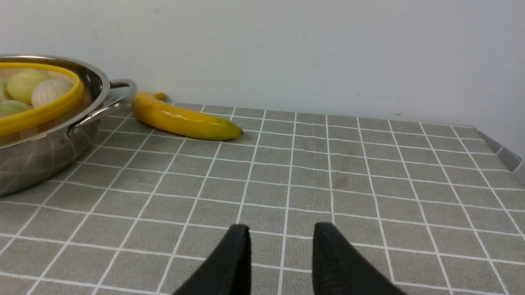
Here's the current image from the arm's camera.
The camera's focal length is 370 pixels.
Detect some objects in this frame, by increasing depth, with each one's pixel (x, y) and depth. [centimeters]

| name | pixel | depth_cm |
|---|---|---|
| metal bowl | [25, 163] | 33.0 |
| pale green fruit | [7, 108] | 38.4 |
| pale green fruit | [21, 86] | 42.7 |
| pale green fruit | [4, 96] | 43.1 |
| yellow banana | [148, 107] | 46.7 |

